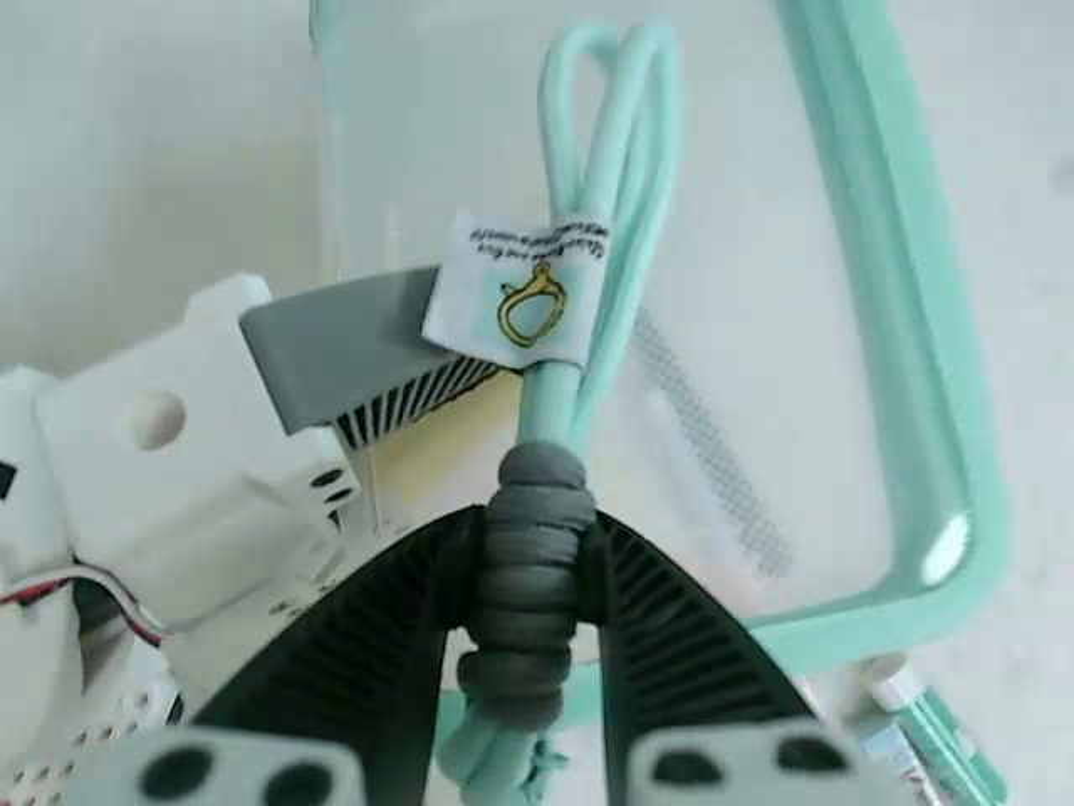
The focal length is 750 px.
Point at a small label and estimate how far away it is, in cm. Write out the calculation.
Pixel: (516, 294)
Endpoints: (440, 270), (598, 303)
Apparent size = sqrt((598 - 440)**2 + (303 - 270)**2) = 161 px
Actual size ~ 3.2 cm
Distance = focal length * actual size / apparent size = 750 * 3.2 / 161 = 14.9 cm
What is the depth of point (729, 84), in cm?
32.6
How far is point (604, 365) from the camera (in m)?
0.146
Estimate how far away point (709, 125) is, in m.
0.324
